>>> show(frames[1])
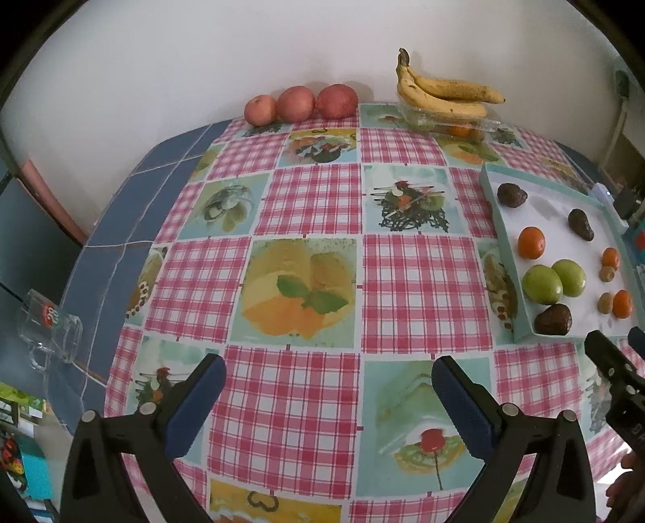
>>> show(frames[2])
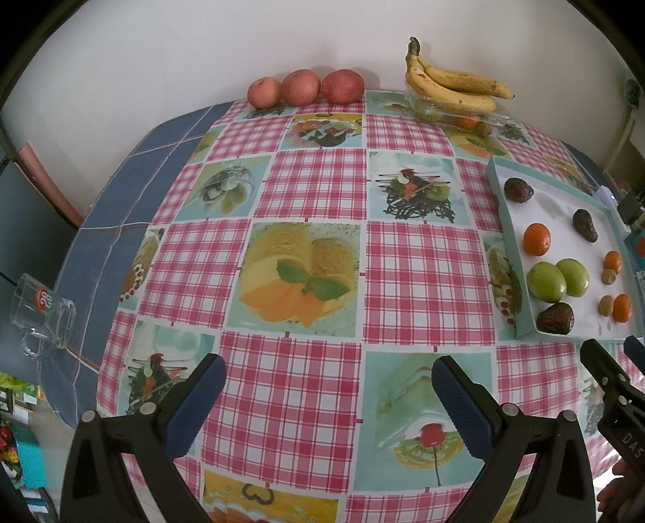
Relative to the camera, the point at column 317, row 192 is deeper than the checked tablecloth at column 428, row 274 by 5.3cm.
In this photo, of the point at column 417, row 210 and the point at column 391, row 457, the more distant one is the point at column 417, row 210.
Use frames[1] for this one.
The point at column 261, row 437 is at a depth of 16.7cm.
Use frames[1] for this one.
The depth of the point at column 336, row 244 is 25.1cm.
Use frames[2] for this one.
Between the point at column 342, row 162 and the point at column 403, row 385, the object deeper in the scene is the point at column 342, row 162.
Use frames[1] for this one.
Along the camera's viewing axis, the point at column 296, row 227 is 26.9cm out.
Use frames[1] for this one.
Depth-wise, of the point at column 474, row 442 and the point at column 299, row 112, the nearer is the point at column 474, row 442.
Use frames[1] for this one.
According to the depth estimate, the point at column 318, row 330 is 21.0cm from the camera.
